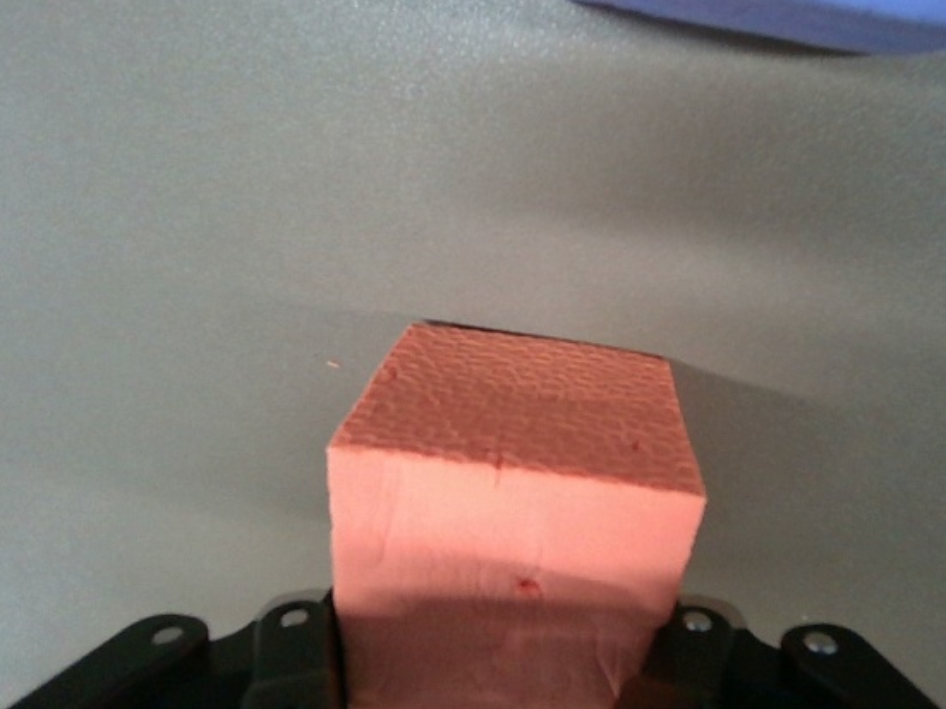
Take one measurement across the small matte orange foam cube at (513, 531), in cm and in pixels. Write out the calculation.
Actual span: about 5.9 cm
Edges: (333, 531), (696, 531)
Span in pixels = 696 - 333 = 363 px
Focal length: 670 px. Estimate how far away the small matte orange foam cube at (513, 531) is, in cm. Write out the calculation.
Distance = focal length * actual span / span in pixels = 670 * 5.9 / 363 = 10.9 cm
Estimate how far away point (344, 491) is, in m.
0.107
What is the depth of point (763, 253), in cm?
13.9
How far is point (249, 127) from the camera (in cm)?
14.9
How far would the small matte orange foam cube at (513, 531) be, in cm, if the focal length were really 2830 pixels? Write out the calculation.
Distance = focal length * actual span / span in pixels = 2830 * 5.9 / 363 = 46.0 cm
